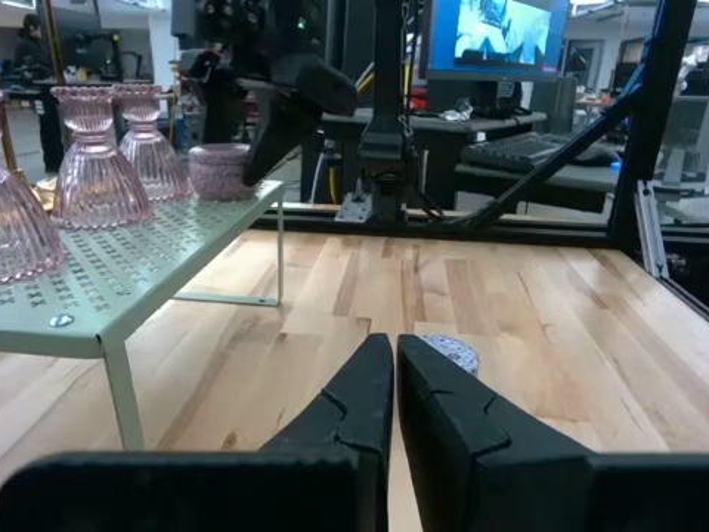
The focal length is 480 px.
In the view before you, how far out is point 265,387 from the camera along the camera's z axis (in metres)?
0.363

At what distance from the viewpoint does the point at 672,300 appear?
0.513 m

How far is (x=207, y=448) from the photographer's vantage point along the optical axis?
1.009 ft

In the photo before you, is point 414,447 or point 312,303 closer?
point 414,447

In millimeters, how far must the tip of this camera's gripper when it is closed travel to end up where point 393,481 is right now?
202

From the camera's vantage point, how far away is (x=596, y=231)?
2.204ft

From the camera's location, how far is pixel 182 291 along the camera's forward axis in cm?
50.7

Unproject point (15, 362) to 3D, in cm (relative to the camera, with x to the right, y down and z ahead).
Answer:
(-28.3, 8.1, 39.2)

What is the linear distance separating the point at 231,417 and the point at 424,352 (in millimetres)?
274

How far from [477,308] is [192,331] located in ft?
0.922

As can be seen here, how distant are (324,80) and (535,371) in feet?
0.946

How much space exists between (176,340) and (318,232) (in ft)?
1.007

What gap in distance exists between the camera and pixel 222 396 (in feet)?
1.157

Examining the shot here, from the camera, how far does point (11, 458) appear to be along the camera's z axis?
29.9 cm

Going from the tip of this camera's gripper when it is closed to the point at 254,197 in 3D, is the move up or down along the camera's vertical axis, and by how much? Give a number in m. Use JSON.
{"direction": "up", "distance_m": 0.076}

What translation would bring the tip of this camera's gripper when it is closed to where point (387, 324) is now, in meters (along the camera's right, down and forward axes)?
(0.022, 0.036, 0.348)

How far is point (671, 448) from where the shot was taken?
12.44 inches

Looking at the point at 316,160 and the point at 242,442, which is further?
the point at 316,160

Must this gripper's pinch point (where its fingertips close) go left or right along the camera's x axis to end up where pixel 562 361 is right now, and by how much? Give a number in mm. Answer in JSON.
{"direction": "right", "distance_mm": 167}

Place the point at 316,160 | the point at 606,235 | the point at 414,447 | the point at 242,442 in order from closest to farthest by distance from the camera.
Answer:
1. the point at 414,447
2. the point at 242,442
3. the point at 606,235
4. the point at 316,160

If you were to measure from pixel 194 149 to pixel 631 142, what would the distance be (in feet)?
1.763

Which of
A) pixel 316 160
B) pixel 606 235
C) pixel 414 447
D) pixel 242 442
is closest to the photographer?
pixel 414 447

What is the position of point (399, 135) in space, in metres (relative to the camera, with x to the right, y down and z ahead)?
(0.062, -0.181, 0.667)

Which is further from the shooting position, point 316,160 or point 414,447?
point 316,160

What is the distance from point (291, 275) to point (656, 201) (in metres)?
0.482

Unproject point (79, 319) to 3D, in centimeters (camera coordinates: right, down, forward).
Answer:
(-12.0, 2.3, 20.6)

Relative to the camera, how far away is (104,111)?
314 mm
